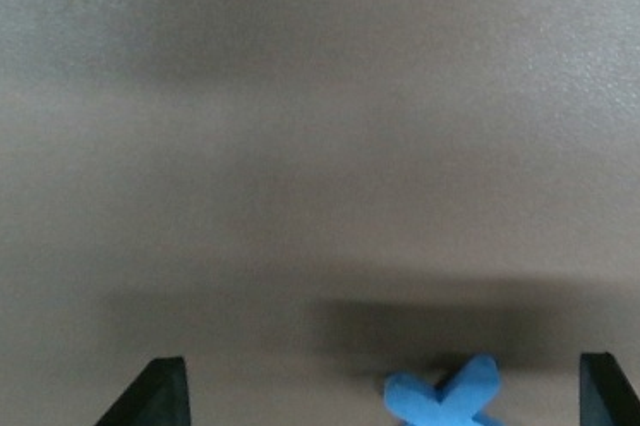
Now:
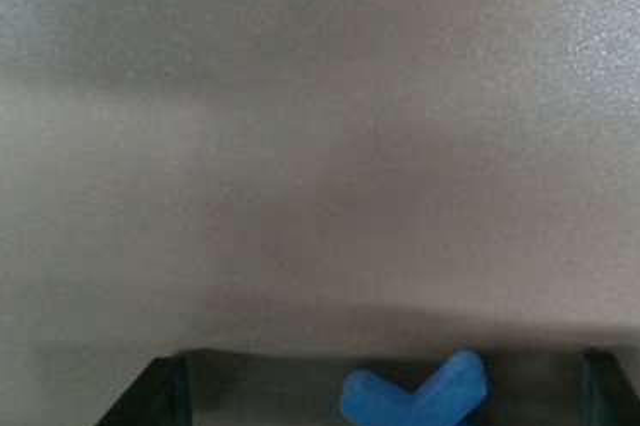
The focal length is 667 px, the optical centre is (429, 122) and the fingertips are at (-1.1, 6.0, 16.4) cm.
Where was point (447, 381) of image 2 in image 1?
[469, 380]
